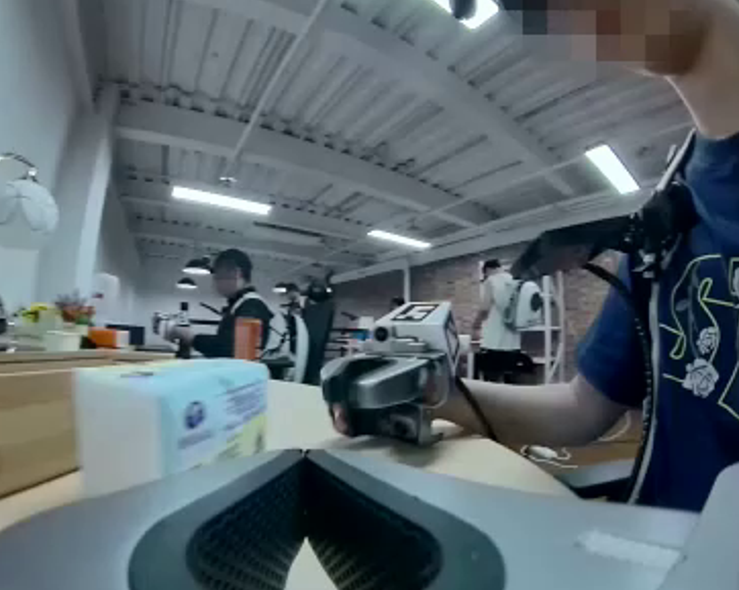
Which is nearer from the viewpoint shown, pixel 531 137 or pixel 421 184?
pixel 531 137

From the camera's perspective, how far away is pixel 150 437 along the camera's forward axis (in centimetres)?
11.5

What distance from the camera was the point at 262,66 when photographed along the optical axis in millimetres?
2169

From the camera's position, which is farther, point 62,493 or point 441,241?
point 441,241

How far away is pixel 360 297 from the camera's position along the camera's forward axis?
514.3cm

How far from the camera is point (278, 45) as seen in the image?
1.997 m

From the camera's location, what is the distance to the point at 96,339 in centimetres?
93.7

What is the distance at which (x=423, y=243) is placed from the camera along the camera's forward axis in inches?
205.05

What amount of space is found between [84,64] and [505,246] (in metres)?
5.802

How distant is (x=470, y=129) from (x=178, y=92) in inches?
117.02

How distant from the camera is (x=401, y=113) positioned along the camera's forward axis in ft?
9.595

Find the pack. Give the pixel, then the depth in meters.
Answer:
(174,415), 0.124 meters

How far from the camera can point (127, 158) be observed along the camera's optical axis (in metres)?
2.984

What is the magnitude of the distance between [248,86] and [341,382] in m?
3.062

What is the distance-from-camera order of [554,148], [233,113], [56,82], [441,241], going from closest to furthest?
[56,82]
[233,113]
[554,148]
[441,241]

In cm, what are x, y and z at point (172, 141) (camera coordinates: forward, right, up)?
(248.2, -187.7, 157.9)

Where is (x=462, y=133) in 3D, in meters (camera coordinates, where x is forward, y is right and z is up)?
(3.228, 1.062, 1.742)

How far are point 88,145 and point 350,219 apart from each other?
387.2cm
